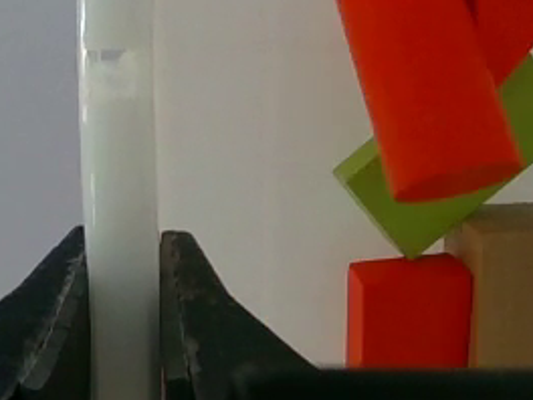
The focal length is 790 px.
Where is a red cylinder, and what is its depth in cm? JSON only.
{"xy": [443, 132], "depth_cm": 14.1}
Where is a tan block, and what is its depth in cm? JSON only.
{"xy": [527, 253], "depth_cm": 16.4}
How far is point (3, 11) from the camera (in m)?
0.549
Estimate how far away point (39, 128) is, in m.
0.559
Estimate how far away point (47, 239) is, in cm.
56.6
